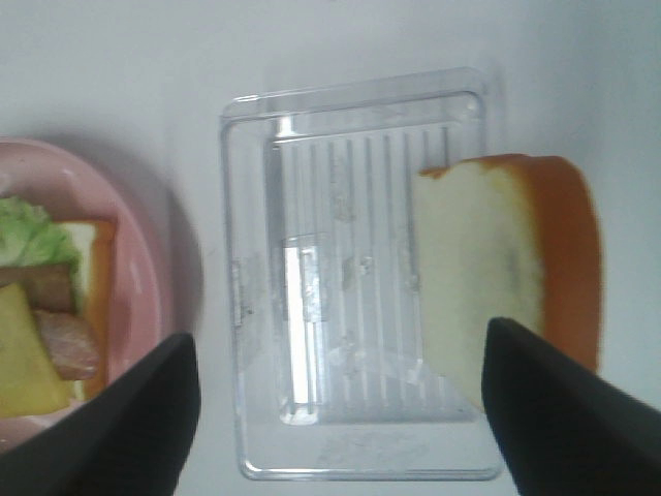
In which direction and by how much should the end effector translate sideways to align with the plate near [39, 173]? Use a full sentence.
Seen from the wrist camera, the plate is offset from the fingertips by 0.179 metres left.

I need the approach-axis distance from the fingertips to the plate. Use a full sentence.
Looking down the gripper's axis, the fingertips are behind the plate by 0.224 metres.

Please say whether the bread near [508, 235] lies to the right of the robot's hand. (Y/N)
Y

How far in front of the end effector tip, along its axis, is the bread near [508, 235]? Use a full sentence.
The axial distance from the jaws to the bread near [508, 235] is 0.061 metres.

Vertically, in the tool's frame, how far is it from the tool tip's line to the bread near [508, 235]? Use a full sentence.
In the end effector frame, the vertical misalignment between the approach axis and the bread near [508, 235] is 0.008 metres up.

